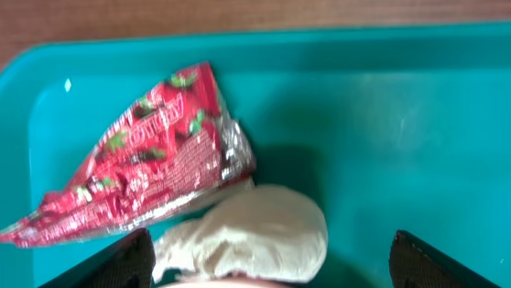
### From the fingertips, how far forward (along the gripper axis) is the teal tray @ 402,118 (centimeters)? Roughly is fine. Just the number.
6

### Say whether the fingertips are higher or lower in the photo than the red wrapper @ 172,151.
Lower.

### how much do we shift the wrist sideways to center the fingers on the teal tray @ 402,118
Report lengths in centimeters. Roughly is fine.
6 to the right

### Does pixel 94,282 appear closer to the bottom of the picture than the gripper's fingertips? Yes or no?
Yes.

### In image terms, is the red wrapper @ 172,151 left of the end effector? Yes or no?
Yes.

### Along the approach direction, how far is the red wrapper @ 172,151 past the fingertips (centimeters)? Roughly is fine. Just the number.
5

